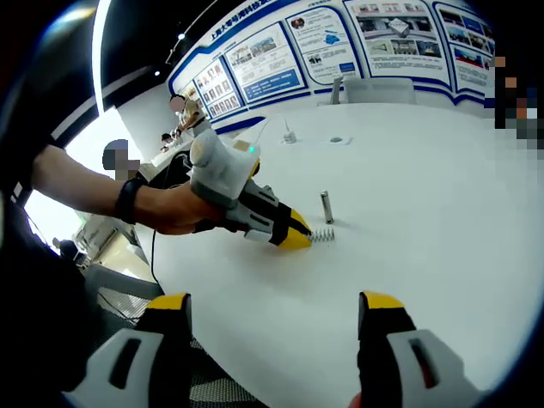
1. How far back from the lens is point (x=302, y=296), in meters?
Around 0.201 m.
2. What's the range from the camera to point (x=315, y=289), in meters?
Around 0.202 m.
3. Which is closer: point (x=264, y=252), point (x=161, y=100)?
Point (x=264, y=252).
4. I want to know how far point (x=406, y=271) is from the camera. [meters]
Around 0.166 m.
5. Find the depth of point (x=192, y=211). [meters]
Around 0.198 m.
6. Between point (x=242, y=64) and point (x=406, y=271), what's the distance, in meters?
Around 3.078 m.
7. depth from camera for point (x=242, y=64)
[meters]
Around 2.173 m.
